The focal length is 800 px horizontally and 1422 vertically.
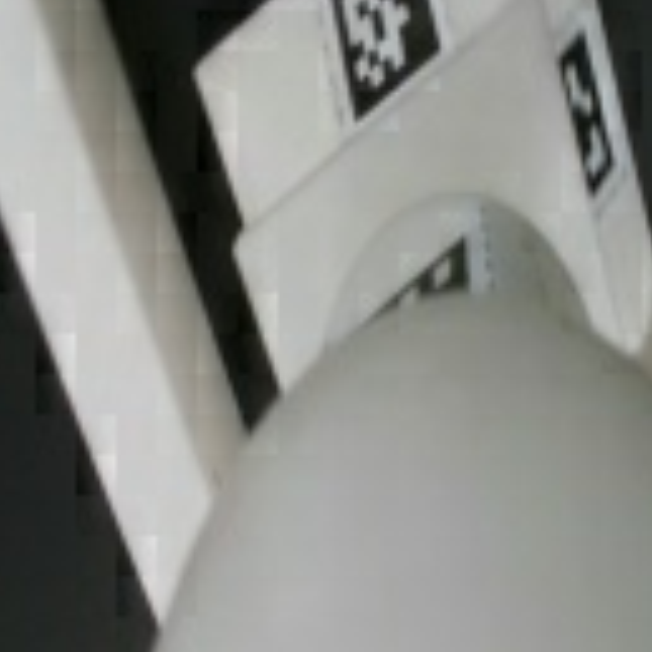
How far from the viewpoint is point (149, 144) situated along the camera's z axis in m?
0.199

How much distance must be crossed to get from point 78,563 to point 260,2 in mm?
100

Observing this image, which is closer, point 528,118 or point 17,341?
point 528,118

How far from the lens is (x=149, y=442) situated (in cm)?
18.1

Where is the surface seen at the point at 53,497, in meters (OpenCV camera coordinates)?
(-0.072, 0.026, 0.221)

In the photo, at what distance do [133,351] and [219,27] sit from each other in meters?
0.048

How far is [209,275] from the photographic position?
20.4cm

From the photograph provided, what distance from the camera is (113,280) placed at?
0.571 feet

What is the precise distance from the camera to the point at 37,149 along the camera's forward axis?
170 mm

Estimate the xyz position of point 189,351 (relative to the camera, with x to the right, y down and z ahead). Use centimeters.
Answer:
(-3.1, 0.3, 18.7)

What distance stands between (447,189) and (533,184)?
1.4 centimetres

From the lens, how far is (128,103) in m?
0.193

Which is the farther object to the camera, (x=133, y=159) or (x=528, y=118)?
(x=133, y=159)

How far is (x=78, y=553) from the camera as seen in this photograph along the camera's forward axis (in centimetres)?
22.3

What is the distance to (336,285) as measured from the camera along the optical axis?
0.135m

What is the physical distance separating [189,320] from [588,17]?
100 millimetres

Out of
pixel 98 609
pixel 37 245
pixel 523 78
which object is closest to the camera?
pixel 523 78

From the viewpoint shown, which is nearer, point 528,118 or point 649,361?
point 528,118

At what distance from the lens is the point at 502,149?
0.420 ft

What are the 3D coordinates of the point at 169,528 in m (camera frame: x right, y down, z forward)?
(-0.035, 0.026, 0.185)

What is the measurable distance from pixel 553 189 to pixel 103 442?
105 mm

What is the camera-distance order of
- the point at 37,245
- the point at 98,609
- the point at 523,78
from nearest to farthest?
the point at 523,78 < the point at 37,245 < the point at 98,609

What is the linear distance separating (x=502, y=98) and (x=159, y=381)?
0.087m
